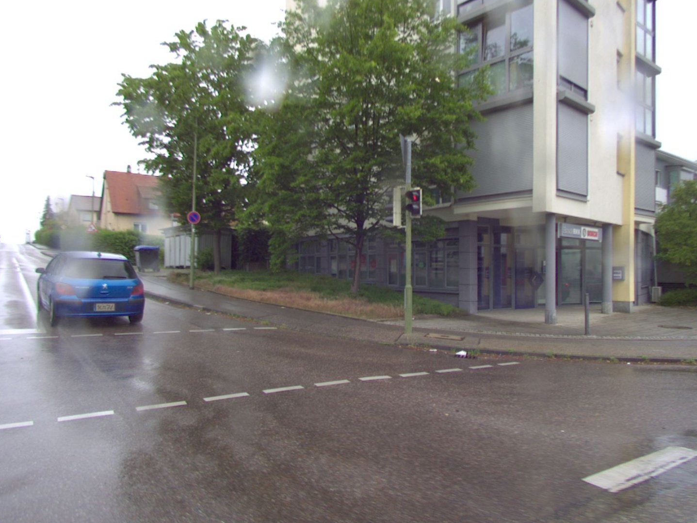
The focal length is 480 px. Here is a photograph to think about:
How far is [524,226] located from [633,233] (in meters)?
3.47

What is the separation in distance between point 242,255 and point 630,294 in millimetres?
18288

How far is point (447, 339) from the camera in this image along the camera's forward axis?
32.2 feet

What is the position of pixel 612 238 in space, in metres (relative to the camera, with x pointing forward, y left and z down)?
(15.67, -8.61, -0.73)

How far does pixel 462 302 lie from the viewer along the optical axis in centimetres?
1526

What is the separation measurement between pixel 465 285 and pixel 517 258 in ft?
9.06

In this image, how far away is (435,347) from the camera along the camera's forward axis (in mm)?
9294

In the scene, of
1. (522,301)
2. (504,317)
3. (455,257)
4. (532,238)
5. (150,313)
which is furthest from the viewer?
(532,238)

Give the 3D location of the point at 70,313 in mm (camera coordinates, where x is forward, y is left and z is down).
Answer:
(8599, 4909, 886)

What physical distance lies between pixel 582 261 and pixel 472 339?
33.5 feet

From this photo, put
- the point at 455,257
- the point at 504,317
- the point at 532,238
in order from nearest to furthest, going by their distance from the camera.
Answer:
the point at 504,317 < the point at 455,257 < the point at 532,238

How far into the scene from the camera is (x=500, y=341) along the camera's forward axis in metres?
9.75

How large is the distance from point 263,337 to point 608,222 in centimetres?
1224

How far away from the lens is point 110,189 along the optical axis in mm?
56220

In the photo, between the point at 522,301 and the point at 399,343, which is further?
the point at 522,301

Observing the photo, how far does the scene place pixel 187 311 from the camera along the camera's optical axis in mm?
12908

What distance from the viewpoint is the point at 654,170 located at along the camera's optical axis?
17880 millimetres

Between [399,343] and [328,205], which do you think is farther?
[328,205]

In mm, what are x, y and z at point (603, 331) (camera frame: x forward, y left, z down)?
(11193, -5944, 1589)

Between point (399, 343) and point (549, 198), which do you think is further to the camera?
point (549, 198)

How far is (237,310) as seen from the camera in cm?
1289

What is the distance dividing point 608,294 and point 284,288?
10580 millimetres

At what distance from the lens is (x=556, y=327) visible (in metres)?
12.2
